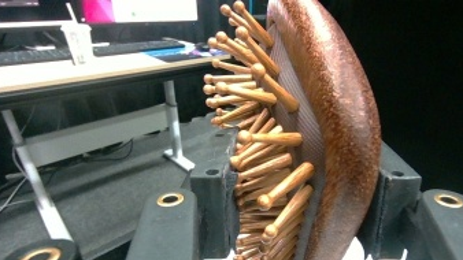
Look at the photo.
Can you estimate how long the cup is? Measure in m.
Answer:
0.130 m
